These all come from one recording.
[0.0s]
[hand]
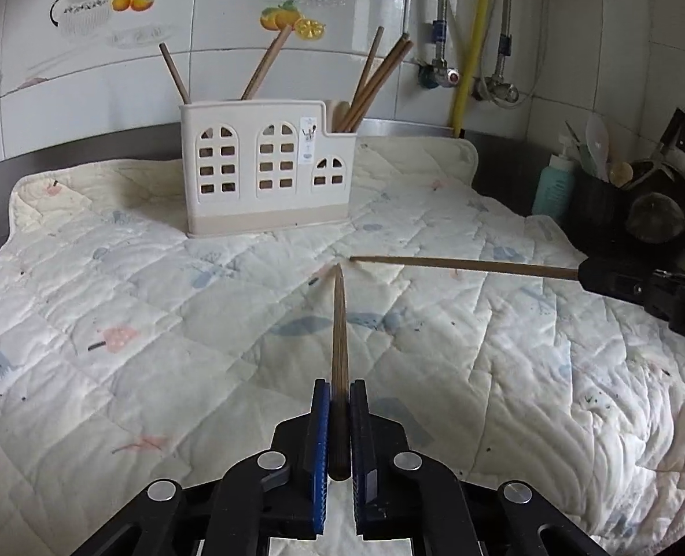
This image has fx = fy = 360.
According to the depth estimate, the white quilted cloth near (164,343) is 212 mm from the camera.
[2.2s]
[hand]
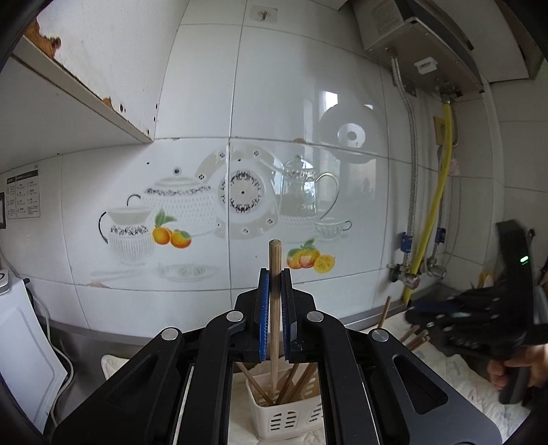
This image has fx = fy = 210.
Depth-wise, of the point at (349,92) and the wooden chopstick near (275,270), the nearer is the wooden chopstick near (275,270).
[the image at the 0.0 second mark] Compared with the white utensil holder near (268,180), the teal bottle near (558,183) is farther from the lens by 153 mm.
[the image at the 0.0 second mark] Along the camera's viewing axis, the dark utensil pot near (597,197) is 448 mm out.
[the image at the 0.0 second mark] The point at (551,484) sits 137 mm from the camera.
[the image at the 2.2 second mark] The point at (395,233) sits 434 mm from the camera.
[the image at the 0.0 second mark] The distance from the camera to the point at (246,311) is 253 mm.
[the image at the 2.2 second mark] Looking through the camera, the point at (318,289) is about 395 mm away.
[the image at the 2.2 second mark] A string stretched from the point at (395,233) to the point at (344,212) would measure 163 mm.
